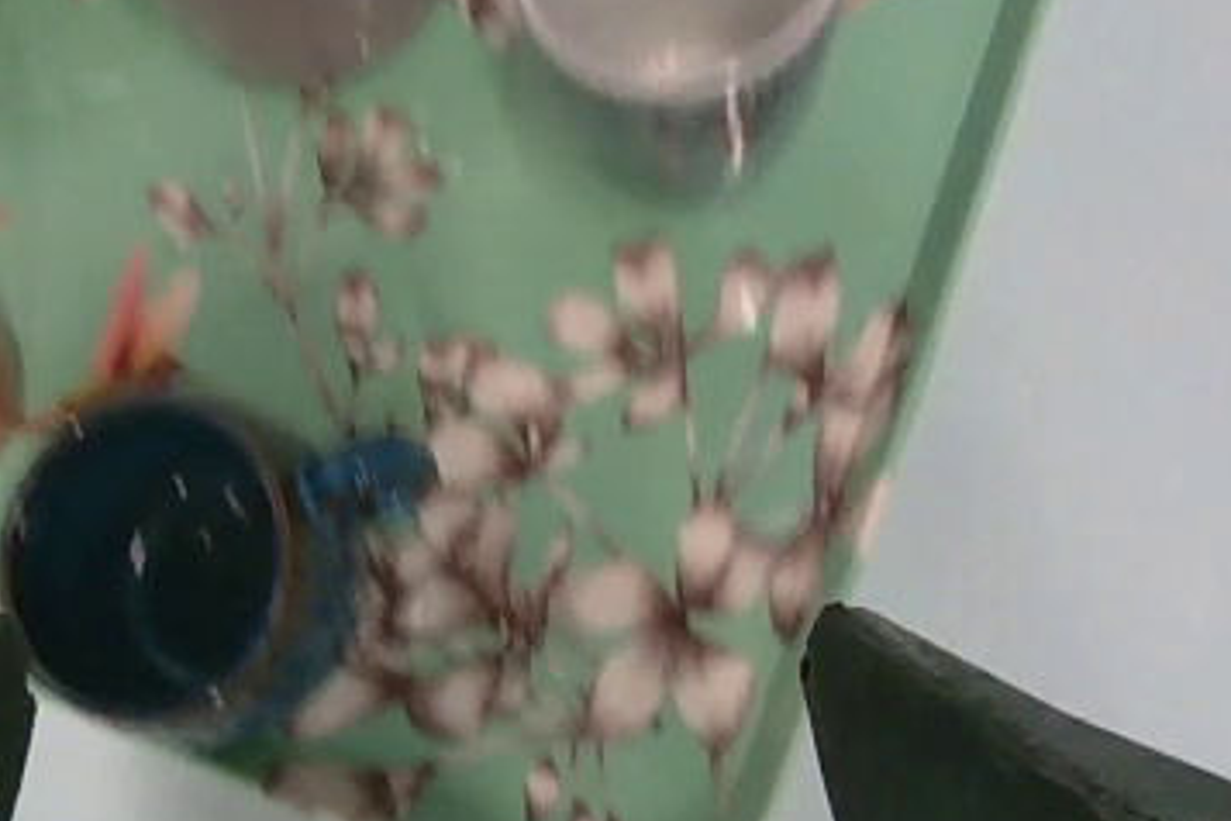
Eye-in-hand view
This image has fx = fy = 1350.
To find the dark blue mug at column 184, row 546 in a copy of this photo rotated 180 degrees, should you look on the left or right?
right
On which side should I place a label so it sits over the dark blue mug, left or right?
left
